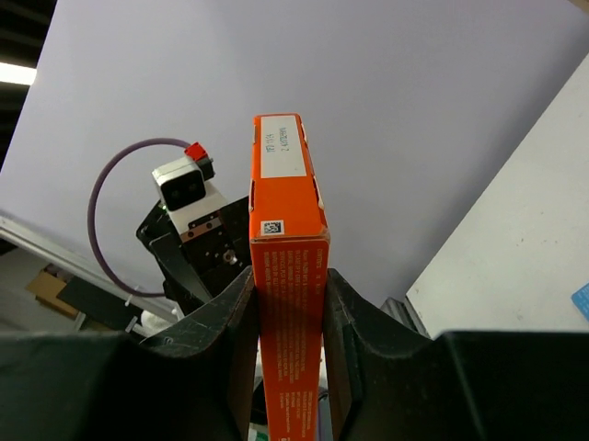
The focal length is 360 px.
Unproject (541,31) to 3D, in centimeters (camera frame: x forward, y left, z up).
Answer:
(68.9, -47.9, 36.1)

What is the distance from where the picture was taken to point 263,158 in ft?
0.45

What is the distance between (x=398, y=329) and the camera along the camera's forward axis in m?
0.08

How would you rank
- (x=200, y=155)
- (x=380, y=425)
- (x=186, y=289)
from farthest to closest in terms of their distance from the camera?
(x=200, y=155)
(x=186, y=289)
(x=380, y=425)

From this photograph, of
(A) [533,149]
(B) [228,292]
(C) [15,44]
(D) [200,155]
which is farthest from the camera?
(C) [15,44]

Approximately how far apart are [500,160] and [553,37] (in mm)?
246

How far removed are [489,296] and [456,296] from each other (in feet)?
0.26

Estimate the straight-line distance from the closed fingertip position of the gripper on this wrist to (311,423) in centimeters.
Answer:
8.2

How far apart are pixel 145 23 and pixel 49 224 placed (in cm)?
50.0

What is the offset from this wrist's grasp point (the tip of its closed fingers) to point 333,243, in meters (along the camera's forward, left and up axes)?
(0.682, -0.097, -0.038)

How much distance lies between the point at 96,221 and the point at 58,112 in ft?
0.81

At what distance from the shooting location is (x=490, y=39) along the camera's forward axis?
69.4cm

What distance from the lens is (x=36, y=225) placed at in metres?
0.83

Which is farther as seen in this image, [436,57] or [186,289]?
[436,57]

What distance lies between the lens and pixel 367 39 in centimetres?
69.6

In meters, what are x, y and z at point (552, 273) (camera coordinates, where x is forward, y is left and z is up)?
(0.490, -0.356, -0.074)

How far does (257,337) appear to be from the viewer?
0.12 m

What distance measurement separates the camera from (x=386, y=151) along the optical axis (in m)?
0.76

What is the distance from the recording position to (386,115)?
2.429 ft

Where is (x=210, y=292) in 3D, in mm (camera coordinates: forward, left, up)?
(341, 77, -69)

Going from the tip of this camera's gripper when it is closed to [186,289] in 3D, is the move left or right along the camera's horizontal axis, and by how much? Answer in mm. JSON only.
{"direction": "left", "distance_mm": 90}

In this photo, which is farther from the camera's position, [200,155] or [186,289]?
[200,155]

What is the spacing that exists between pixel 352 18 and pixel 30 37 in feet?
7.78

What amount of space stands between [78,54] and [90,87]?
6.4 cm

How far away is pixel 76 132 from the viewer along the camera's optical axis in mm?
761

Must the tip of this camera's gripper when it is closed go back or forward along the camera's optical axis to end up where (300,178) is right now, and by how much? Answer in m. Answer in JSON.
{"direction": "back", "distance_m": 0.024}

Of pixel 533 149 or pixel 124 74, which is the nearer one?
pixel 533 149
